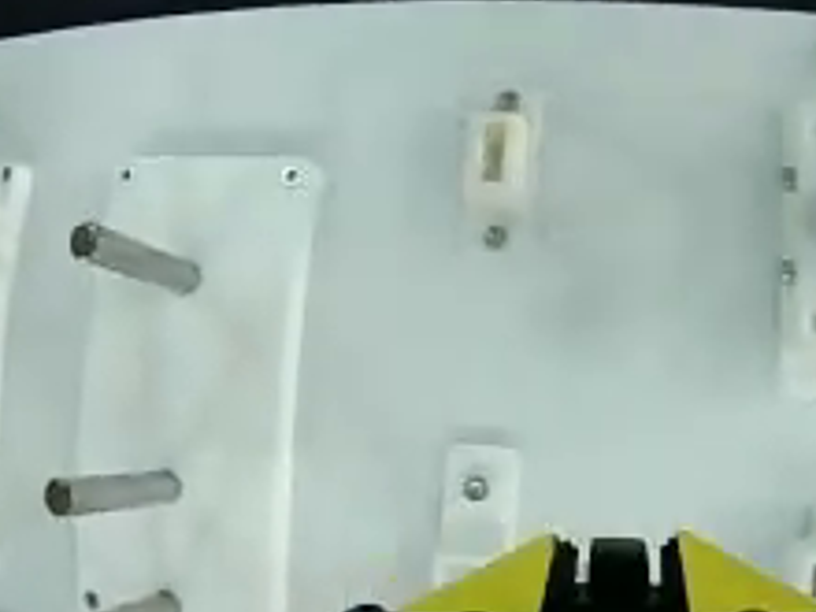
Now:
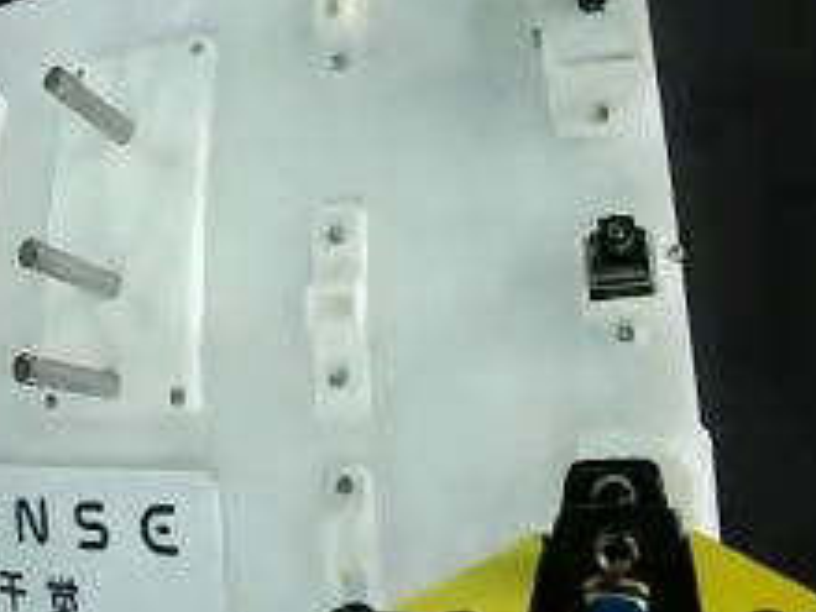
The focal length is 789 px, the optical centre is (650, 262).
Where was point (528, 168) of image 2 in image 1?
[742, 434]
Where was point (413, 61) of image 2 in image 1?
[597, 252]
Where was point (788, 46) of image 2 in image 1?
out of view
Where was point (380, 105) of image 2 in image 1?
[547, 311]
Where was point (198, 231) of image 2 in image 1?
[287, 439]
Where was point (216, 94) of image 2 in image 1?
[318, 249]
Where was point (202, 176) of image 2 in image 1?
[293, 364]
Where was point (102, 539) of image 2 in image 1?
out of view
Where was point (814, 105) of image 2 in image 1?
out of view
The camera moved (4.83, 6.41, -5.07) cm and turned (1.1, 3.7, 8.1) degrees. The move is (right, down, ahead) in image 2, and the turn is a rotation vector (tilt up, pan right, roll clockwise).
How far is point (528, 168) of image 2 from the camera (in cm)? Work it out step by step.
In image 1: (742, 434)
Lens distortion: small
Without the rotation = (742, 434) rotated by (-1.1, -3.7, -8.1) degrees = (715, 438)
Shift in y = 438 - 168 = 270 px
Pixels from centre = 438 - 262 = 176 px
Depth = (focal length * move down - pixels from centre * move ahead) / shift = (789 * 6.41 - 176 * (-5.07)) / 270 = (5057.49 - (-892.32)) / 270 = 5949.81 / 270 = 22.0 cm
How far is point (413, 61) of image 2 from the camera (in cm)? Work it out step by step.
In image 1: (597, 252)
Lens distortion: too large to triangulate
Depth by eye: about 22.4 cm
